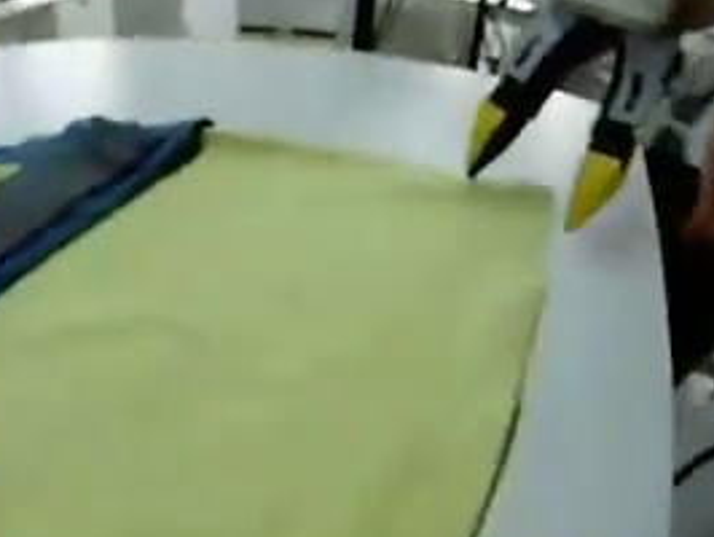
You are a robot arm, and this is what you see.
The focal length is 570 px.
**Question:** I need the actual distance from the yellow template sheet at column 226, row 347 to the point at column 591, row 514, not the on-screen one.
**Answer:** ~14.5 centimetres

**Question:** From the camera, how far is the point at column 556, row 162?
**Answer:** ~42.0 centimetres

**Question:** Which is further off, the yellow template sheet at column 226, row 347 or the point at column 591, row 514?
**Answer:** the yellow template sheet at column 226, row 347

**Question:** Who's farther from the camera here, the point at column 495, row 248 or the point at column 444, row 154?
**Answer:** the point at column 444, row 154

